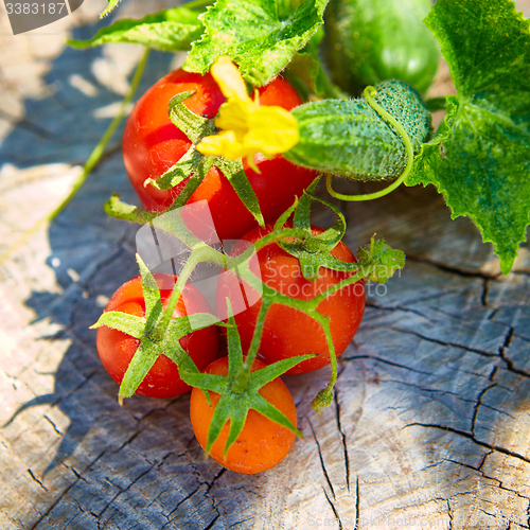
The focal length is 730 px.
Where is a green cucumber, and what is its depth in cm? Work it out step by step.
Pixel: (360, 134)
Endpoints: (283, 154), (430, 118)
Size in the image = √((430 − 283)² + (154 − 118)²) = 151 px
True size ≈ 4.7 cm
Distance from the camera = focal length × true size ÷ size in the image = 730 × 4.7 ÷ 151 = 22.7 cm
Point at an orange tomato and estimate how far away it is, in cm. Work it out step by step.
Pixel: (255, 428)
Endpoints: (192, 392), (287, 452)
Size in the image = √((287 − 192)² + (452 − 392)²) = 112 px
True size ≈ 3.5 cm
Distance from the camera = focal length × true size ÷ size in the image = 730 × 3.5 ÷ 112 = 22.8 cm
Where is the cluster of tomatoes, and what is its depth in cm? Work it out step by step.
Pixel: (275, 274)
Endpoints: (192, 73), (268, 467)
Size in the image = √((268 − 192)² + (467 − 73)²) = 401 px
True size ≈ 13.5 cm
Distance from the camera = focal length × true size ÷ size in the image = 730 × 13.5 ÷ 401 = 24.6 cm
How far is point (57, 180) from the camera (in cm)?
31.5
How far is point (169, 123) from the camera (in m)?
0.249
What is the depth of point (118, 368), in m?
0.239
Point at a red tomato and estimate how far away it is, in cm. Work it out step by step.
Pixel: (214, 189)
Endpoints: (129, 117), (299, 195)
Size in the image = √((299 − 129)² + (195 − 117)²) = 187 px
True size ≈ 6.5 cm
Distance from the camera = focal length × true size ÷ size in the image = 730 × 6.5 ÷ 187 = 25.4 cm
